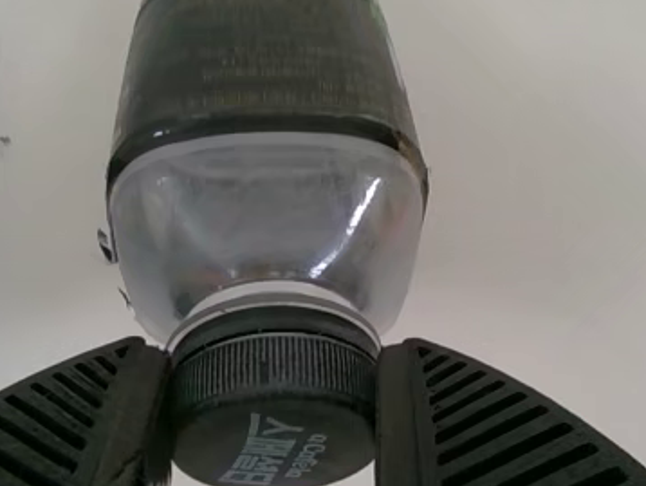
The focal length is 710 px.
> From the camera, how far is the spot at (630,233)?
256 millimetres, roughly.
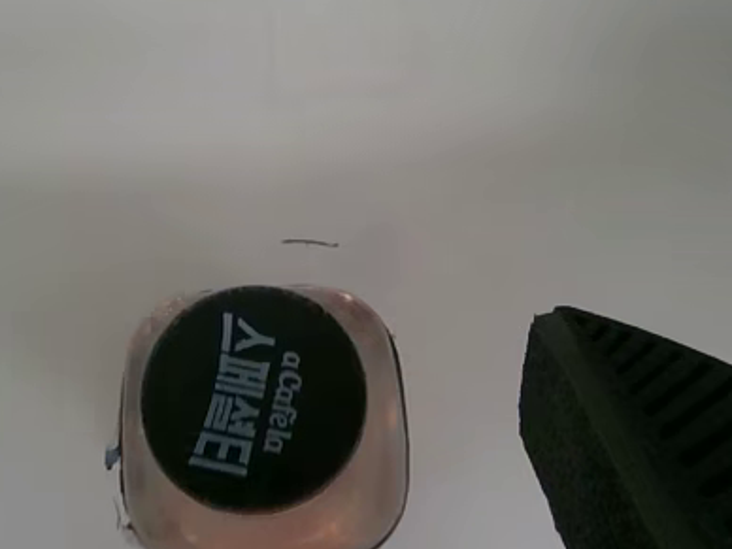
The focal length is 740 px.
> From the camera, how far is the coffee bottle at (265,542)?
144 millimetres, roughly.
